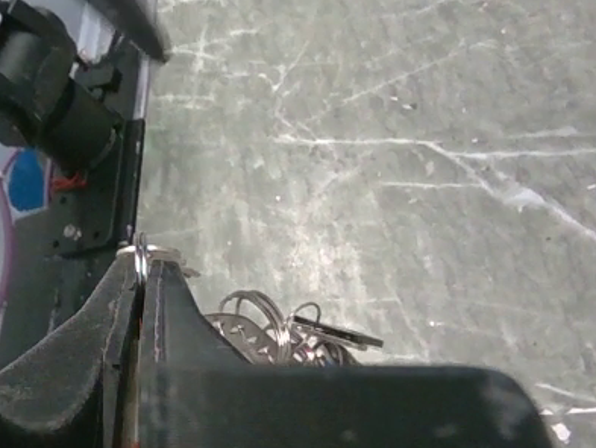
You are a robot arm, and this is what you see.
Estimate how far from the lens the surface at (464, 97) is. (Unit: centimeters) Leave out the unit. 42.5
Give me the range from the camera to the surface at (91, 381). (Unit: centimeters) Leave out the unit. 7.6
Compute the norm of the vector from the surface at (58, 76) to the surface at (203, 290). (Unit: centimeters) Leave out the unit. 18.1
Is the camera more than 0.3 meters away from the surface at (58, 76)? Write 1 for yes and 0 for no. 1
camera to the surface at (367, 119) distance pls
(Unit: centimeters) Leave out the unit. 44.6
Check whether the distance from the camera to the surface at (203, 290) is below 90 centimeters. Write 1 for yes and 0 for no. 1
